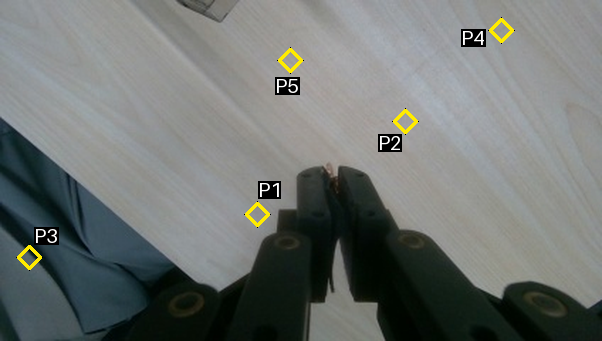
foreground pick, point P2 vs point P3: Point P2
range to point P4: 17.4 centimeters
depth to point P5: 18.1 centimeters
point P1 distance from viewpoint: 20.6 centimeters
